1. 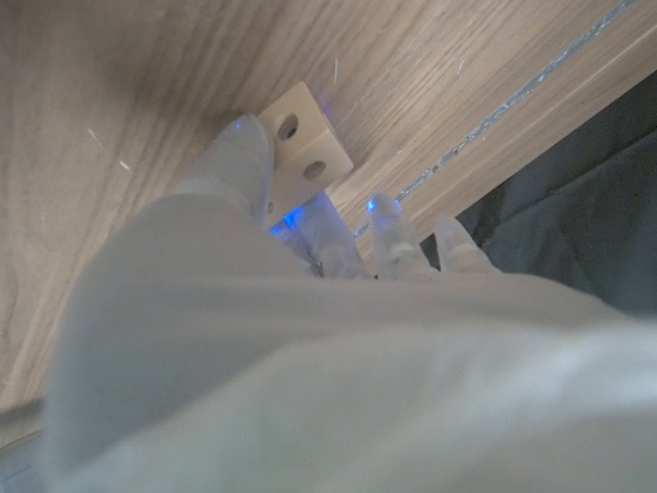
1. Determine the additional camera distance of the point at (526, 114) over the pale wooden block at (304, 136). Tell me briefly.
It's 166 mm farther away.
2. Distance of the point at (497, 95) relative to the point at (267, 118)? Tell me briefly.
Around 193 mm.
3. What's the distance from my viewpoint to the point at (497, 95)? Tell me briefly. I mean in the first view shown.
I'd say 225 mm.
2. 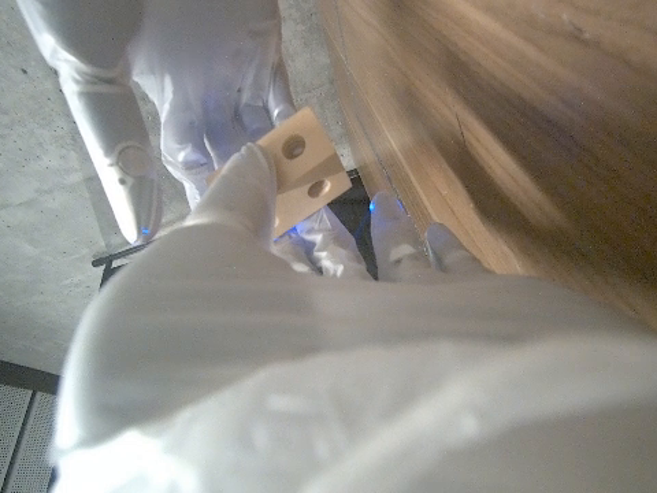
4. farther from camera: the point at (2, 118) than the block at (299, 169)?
yes
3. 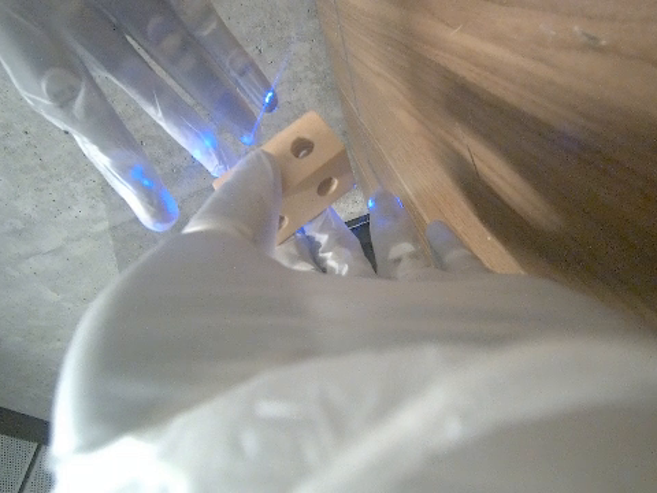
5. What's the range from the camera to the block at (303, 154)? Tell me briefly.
I'd estimate 140 mm.
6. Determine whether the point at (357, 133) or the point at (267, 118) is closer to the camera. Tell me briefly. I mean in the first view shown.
The point at (267, 118) sits closer.
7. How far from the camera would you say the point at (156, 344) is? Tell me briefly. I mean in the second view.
Estimated at 53 mm.
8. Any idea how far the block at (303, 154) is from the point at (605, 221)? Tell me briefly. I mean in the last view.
Straight line: 122 mm.
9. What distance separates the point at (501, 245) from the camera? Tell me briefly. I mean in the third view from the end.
Maybe 488 mm.
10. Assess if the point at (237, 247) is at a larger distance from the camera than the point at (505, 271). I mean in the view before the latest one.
no
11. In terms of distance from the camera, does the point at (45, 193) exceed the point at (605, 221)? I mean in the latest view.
yes
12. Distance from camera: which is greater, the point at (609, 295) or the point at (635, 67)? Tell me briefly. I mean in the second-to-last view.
The point at (609, 295) is further away.
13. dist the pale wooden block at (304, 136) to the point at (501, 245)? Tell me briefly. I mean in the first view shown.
Approximately 478 mm.
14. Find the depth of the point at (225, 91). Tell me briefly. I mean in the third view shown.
Looks like 190 mm.
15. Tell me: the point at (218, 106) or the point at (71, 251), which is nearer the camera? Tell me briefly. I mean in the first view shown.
Looks like the point at (218, 106).
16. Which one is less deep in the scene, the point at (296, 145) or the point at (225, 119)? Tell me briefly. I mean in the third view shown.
The point at (296, 145).
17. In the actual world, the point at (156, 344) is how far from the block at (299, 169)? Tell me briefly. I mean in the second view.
Approximately 91 mm.
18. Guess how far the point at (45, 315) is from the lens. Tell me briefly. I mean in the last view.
That's 998 mm.
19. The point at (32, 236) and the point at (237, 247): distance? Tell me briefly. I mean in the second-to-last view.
I get 1163 mm.
